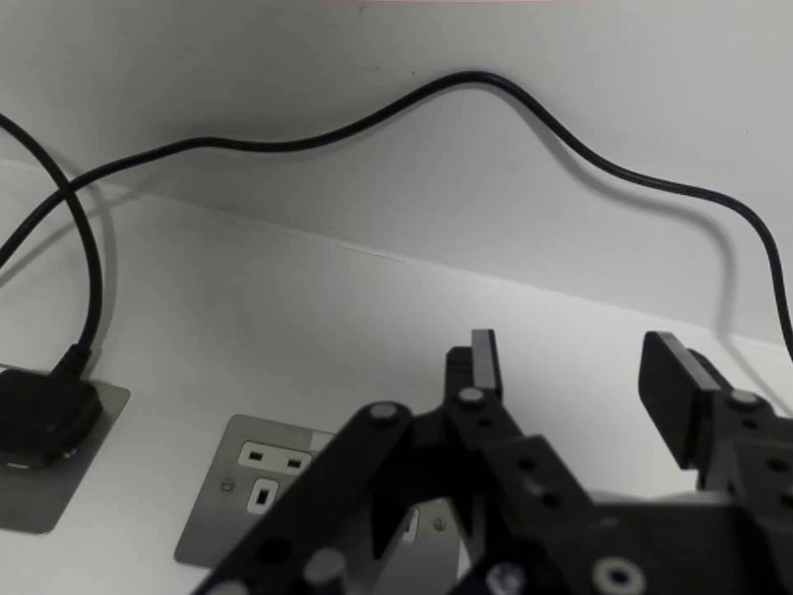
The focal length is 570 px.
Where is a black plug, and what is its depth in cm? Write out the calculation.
Position in the image: (36, 410)
Edges: (31, 468), (41, 374)
Apparent size = √((41 - 31)² + (468 - 374)²) = 95 px
Real size ≈ 4.8 cm
Depth = focal length × real size / apparent size = 570 × 4.8 / 95 = 28.8 cm
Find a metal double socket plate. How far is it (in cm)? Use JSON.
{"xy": [422, 563], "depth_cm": 31.0}
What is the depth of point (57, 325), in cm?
35.2
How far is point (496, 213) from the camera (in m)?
0.419
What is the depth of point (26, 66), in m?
0.365
